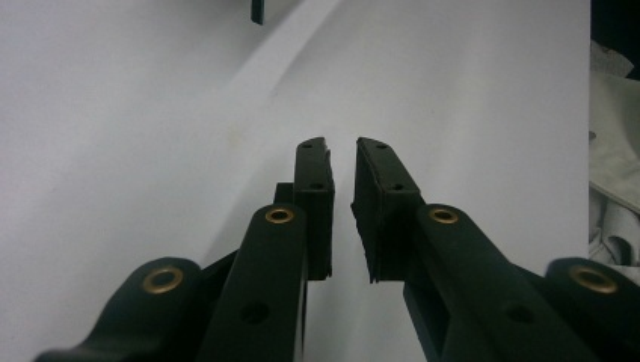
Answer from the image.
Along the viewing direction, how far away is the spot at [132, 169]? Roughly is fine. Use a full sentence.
The picture puts the spot at [132, 169] at a depth of 12 cm.

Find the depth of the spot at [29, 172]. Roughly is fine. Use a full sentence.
The distance from the camera to the spot at [29, 172] is 12 cm.

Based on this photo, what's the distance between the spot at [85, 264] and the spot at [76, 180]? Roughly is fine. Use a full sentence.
The actual distance between the spot at [85, 264] and the spot at [76, 180] is close to 3 cm.

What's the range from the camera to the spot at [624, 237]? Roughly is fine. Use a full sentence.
The depth of the spot at [624, 237] is 19 cm.

